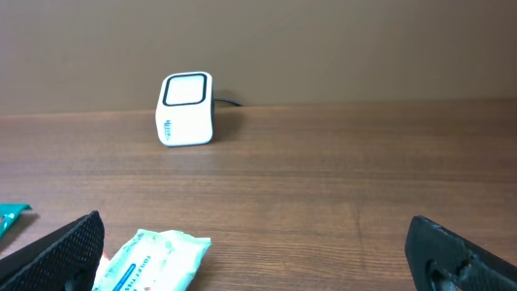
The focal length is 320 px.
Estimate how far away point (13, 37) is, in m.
0.628
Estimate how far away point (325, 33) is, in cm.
56.7
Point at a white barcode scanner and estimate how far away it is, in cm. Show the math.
Position in the image: (185, 107)
Edge pixels: (156, 109), (213, 109)
Span in the image = 213 - 156 = 57 px
True span ≈ 9.4 cm
Distance = focal length * true span / span in the image = 320 * 9.4 / 57 = 52.8 cm
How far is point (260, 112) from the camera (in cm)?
61.3
